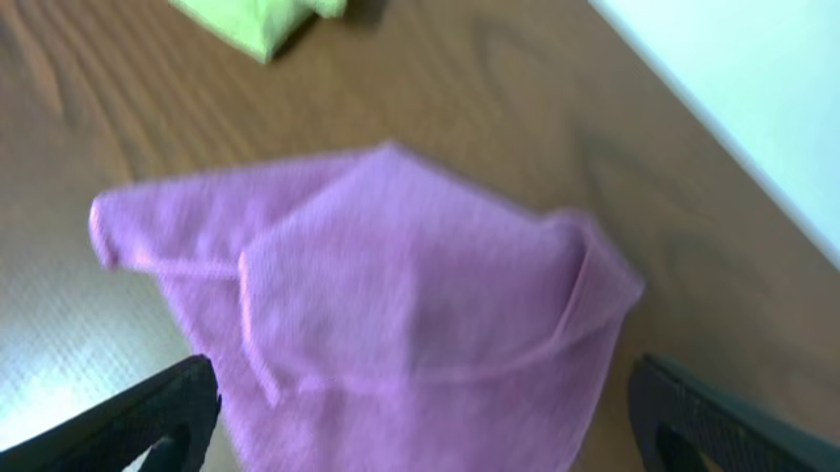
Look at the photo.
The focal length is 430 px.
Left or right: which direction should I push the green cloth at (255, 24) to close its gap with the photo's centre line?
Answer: right
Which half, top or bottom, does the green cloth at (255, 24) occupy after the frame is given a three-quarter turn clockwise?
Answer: bottom
